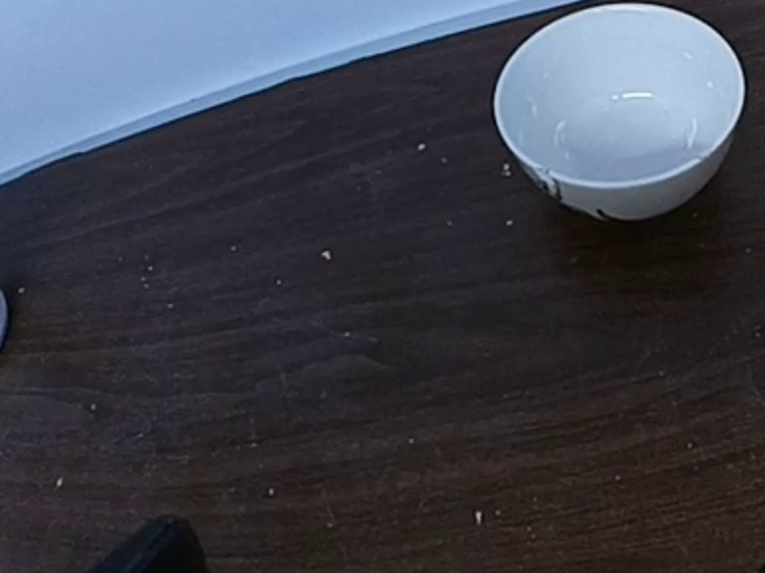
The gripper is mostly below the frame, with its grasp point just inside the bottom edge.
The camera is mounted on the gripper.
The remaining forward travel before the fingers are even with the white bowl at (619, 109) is 28.3 centimeters.
